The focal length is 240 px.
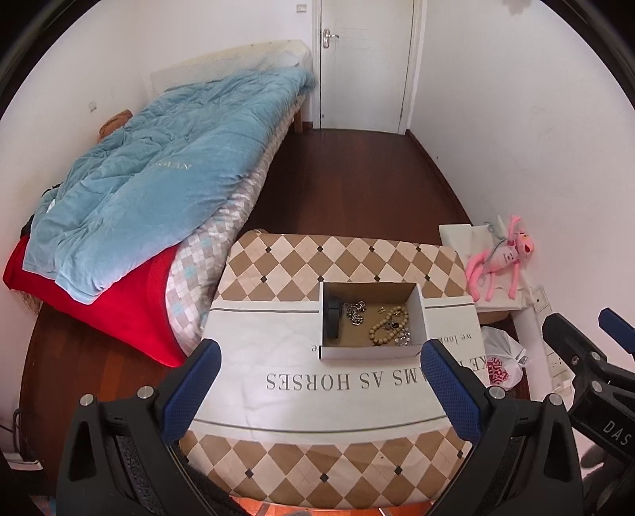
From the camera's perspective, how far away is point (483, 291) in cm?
79.5

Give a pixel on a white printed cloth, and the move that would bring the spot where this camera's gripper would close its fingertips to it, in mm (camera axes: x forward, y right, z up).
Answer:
[262,349], offset (296, -105, -113)

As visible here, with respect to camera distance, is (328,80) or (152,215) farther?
(328,80)

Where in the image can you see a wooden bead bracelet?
(391, 328)

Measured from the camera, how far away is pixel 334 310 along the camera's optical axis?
1.384 feet

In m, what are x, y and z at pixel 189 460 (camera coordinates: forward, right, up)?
(0.282, -0.228, -0.334)

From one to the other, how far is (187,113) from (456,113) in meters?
1.717

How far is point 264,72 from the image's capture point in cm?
144.2

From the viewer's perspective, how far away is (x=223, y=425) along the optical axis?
334mm

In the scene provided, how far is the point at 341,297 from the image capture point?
1.536ft

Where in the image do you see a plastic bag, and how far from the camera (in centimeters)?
(502, 365), 62.8 centimeters

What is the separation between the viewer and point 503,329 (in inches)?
32.88

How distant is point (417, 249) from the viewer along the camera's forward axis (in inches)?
22.73

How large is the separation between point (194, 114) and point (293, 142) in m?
1.043

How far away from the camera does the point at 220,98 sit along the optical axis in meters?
1.268

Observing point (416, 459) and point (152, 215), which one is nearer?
point (416, 459)

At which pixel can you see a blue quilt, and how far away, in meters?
[159, 179], 0.473 meters

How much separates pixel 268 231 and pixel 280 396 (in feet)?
3.304

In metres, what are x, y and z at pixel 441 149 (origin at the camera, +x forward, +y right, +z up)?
(1.483, 0.909, 0.896)

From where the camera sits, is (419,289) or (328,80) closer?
(419,289)

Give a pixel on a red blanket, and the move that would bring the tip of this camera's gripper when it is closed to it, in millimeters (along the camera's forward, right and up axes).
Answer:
(119, 310), offset (346, -526, -72)

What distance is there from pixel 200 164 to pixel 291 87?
1.116 m

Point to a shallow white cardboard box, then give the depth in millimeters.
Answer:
(369, 352), 381 millimeters
